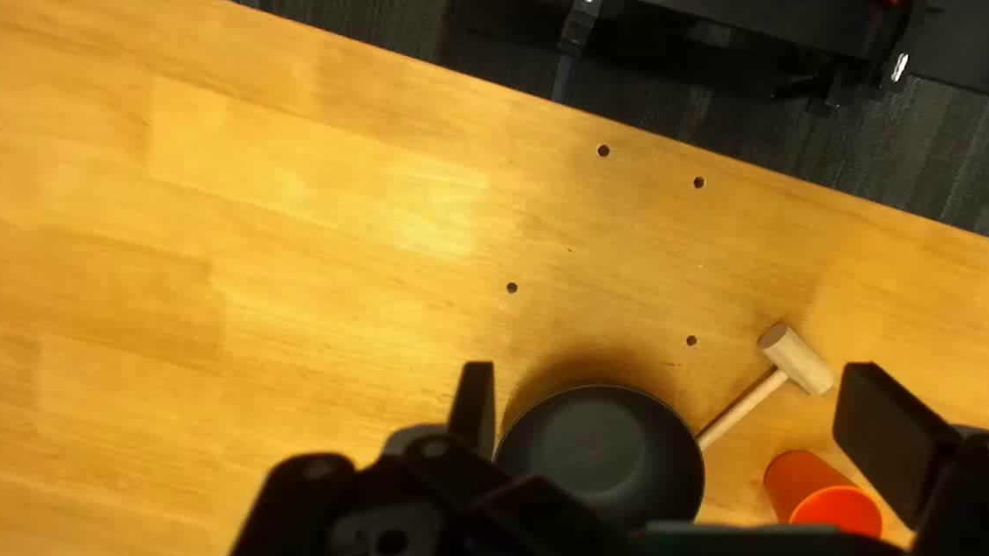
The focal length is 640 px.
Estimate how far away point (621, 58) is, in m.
1.264
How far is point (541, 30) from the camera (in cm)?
125.0
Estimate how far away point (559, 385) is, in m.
0.554
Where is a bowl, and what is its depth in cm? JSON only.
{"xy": [600, 445], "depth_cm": 56.6}
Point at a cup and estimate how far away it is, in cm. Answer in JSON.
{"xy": [822, 497], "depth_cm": 54.1}
